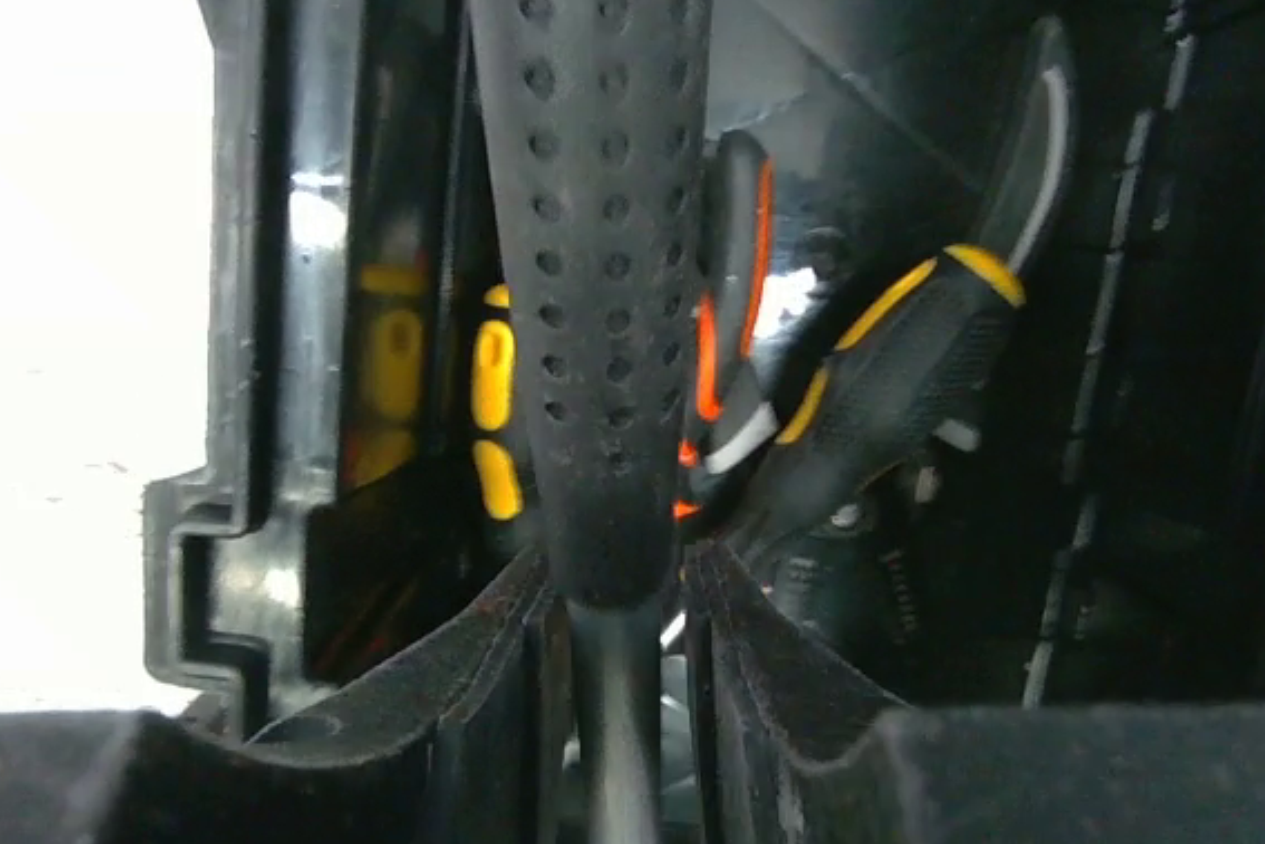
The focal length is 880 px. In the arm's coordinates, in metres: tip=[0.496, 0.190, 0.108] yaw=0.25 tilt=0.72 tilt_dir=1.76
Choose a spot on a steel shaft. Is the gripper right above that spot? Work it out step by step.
Steel shaft: pixel (619, 762)
Spot straight below the gripper: (630, 558)
Error right in the image ≈ -0.003 m
Error up in the image ≈ -0.020 m
Image right, in the arm's axes = (cos(yaw), sin(yaw)) = (cos(0.25), sin(0.25)) = (0.969, 0.247)
Image up, in the arm's axes = (-sin(yaw), cos(yaw)) = (-0.247, 0.969)
Move = error right × image right + error up × image up = -0.003 × (0.969, 0.247) + (-0.020) × (-0.247, 0.969) = (0.002, -0.020) m
Goal = tip + move = (0.496, 0.190) + (0.002, -0.020) = (0.498, 0.170) m
Distance to move = √(0.002² + (-0.020)²) = 0.02010 m
Lined up (within 0.02 m)? 0.02010 ≥ 0.02, so no
